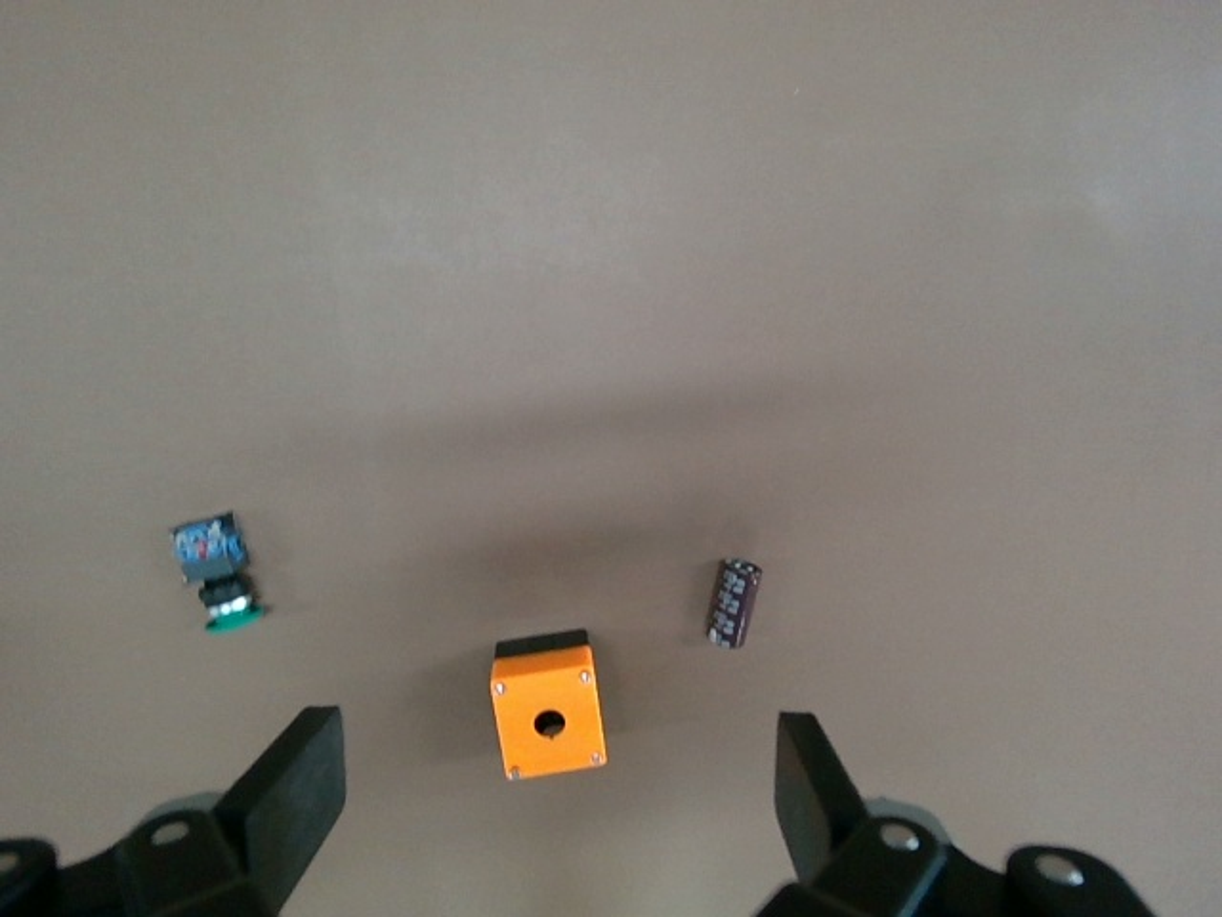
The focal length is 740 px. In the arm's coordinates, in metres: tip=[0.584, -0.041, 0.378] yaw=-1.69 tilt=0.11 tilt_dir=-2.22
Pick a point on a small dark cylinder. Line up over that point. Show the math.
Small dark cylinder: pixel (736, 600)
Where the gripper would land: (547, 456)
Offset right in the picture ≈ 0.136 m
Offset up in the picture ≈ -0.110 m
Picture right, in the arm's axes = (cos(yaw), sin(yaw)) = (cos(-1.69), sin(-1.69)) = (-0.119, -0.993)
Picture up, in the arm's axes = (-sin(yaw), cos(yaw)) = (0.993, -0.119)
Move = offset right · picture right + offset up · picture up = 0.136 · (-0.119, -0.993) + (-0.110) · (0.993, -0.119) = (-0.125, -0.122) m
Target = tip + move = (0.584, -0.041) + (-0.125, -0.122) = (0.459, -0.163) m
Distance to move = √((-0.125)² + (-0.122)²) = 0.175 m
Lined up before moving (within 0.02 m)? 0.175 ≥ 0.02, so no
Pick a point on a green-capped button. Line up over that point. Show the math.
Green-capped button: pixel (214, 570)
Where the gripper would land: (547, 456)
Offset right in the picture ≈ -0.229 m
Offset up in the picture ≈ -0.066 m
Picture right, in the arm's axes = (cos(yaw), sin(yaw)) = (cos(-1.69), sin(-1.69)) = (-0.119, -0.993)
Picture up, in the arm's axes = (-sin(yaw), cos(yaw)) = (0.993, -0.119)
Move = offset right · picture right + offset up · picture up = -0.229 · (-0.119, -0.993) + (-0.066) · (0.993, -0.119) = (-0.038, 0.235) m
Target = tip + move = (0.584, -0.041) + (-0.038, 0.235) = (0.546, 0.194) m
Distance to move = √((-0.038)² + 0.235²) = 0.238 m
Lined up before moving (within 0.02 m)? 0.238 ≥ 0.02, so no
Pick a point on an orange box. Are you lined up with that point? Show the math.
Orange box: pixel (547, 707)
Where the gripper would land: (547, 456)
Offset right in the picture ≈ -0.006 m
Offset up in the picture ≈ -0.167 m
Picture right, in the arm's axes = (cos(yaw), sin(yaw)) = (cos(-1.69), sin(-1.69)) = (-0.119, -0.993)
Picture up, in the arm's axes = (-sin(yaw), cos(yaw)) = (0.993, -0.119)
Move = offset right · picture right + offset up · picture up = -0.006 · (-0.119, -0.993) + (-0.167) · (0.993, -0.119) = (-0.165, 0.026) m
Target = tip + move = (0.584, -0.041) + (-0.165, 0.026) = (0.419, -0.015) m
Distance to move = √((-0.165)² + 0.026²) = 0.167 m
Lined up (within 0.02 m)? 0.167 ≥ 0.02, so no
